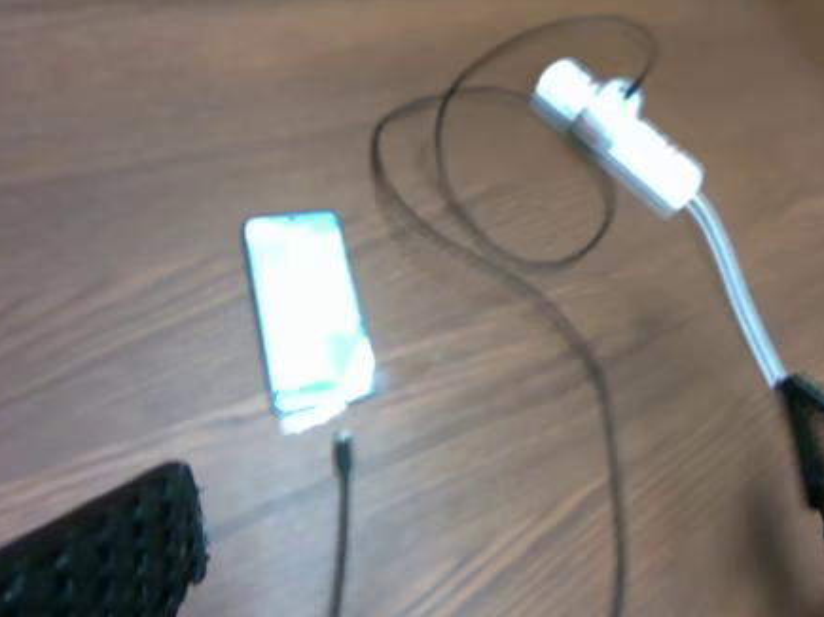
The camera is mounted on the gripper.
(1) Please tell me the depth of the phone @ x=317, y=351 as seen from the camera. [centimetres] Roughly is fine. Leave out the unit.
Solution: 47
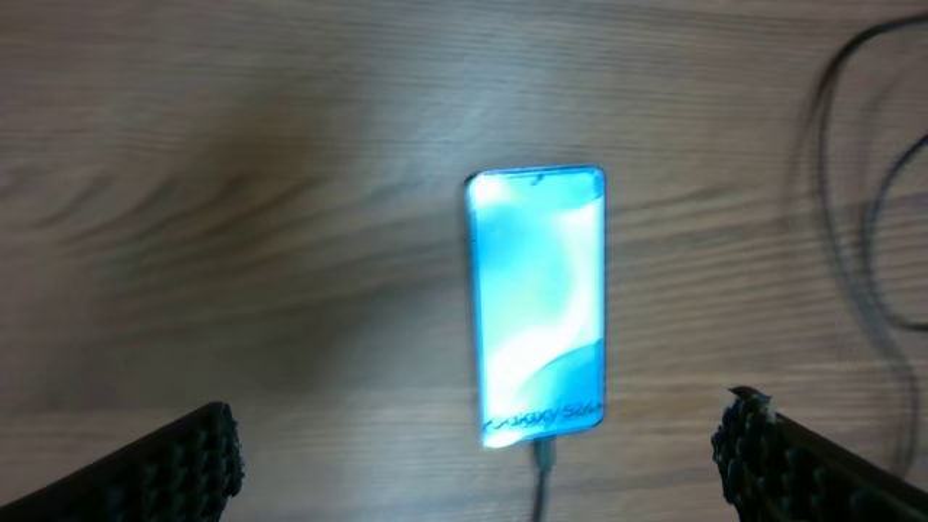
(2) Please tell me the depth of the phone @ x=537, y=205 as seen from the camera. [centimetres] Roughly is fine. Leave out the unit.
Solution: 25
